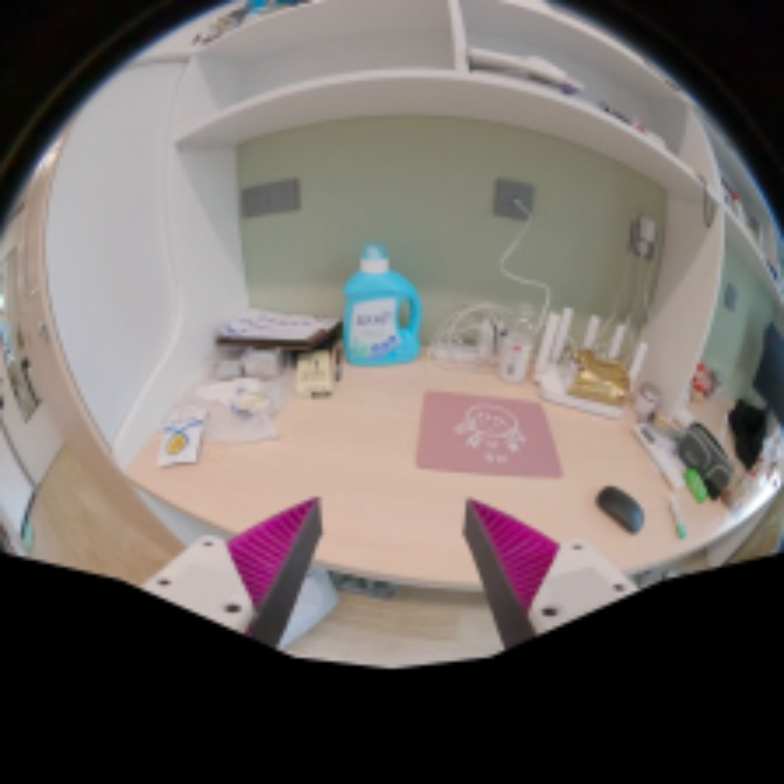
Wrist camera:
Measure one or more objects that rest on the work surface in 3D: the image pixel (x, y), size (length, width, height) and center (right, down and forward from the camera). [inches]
1. black computer mouse: [617, 505]; [4.2, 1.8, 1.3]; [14.9, 7.8, 14.3] in

